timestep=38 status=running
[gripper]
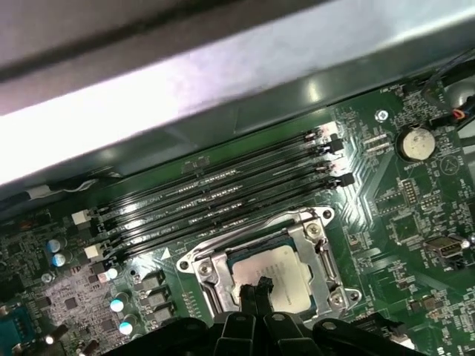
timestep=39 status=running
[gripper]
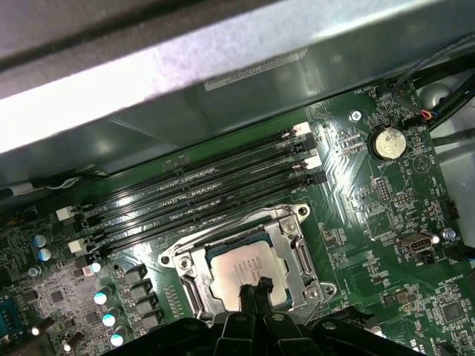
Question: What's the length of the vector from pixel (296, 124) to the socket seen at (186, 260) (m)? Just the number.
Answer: 0.112

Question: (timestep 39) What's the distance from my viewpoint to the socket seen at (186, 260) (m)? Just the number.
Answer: 0.186

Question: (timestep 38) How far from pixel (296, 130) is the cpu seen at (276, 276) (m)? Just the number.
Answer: 0.090

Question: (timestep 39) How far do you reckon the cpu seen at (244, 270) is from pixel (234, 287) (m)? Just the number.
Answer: 0.013

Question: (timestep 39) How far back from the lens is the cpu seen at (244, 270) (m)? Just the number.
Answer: 0.186

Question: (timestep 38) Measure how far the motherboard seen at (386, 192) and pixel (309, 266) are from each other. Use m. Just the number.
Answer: 0.068

